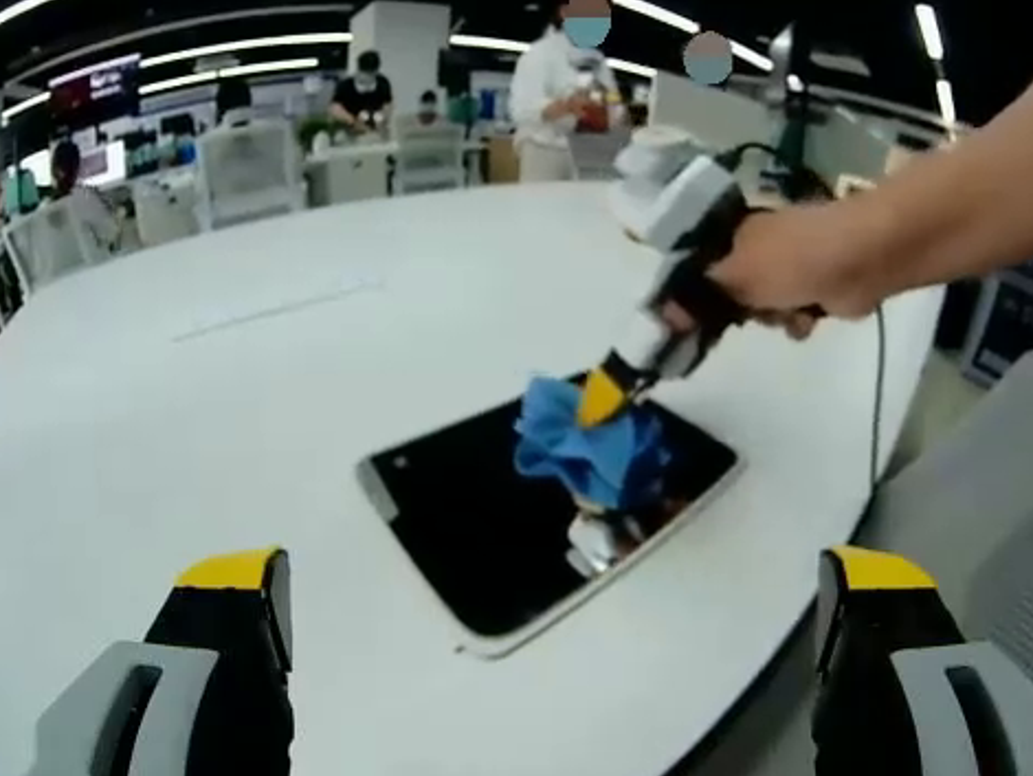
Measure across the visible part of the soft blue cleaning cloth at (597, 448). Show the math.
Actual size ≈ 10.1 cm
Edge pixels: (516, 421), (662, 470)
Size in the image = √((662 − 516)² + (470 − 421)²) = 154 px
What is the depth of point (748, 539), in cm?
25.2
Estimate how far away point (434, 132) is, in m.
2.960
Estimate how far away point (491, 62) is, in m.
5.413
